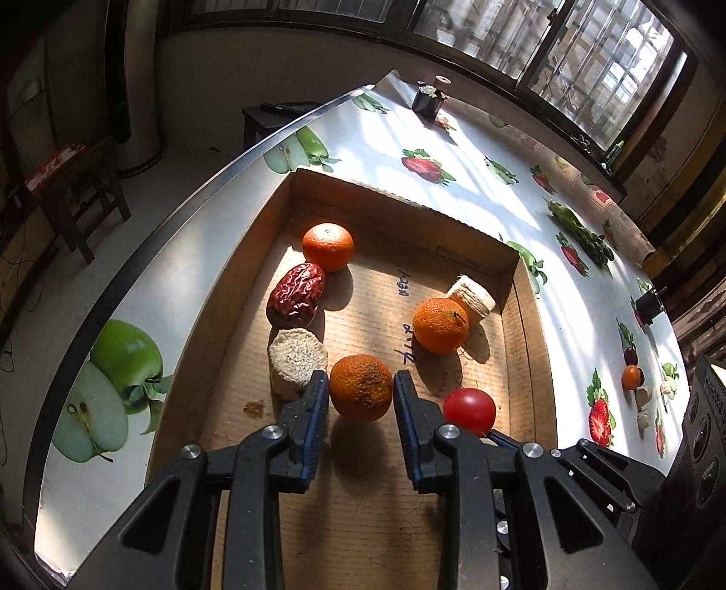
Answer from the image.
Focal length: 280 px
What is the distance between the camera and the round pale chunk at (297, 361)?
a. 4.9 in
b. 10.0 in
a
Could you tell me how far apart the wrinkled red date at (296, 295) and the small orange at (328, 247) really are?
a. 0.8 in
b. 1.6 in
b
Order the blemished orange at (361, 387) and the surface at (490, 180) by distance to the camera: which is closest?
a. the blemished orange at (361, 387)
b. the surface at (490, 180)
a
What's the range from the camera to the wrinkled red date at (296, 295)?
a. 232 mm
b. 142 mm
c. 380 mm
b
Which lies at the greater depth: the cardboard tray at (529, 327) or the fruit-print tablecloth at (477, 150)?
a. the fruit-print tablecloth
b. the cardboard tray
a
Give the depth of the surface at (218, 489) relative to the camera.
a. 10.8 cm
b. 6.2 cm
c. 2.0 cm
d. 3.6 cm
b
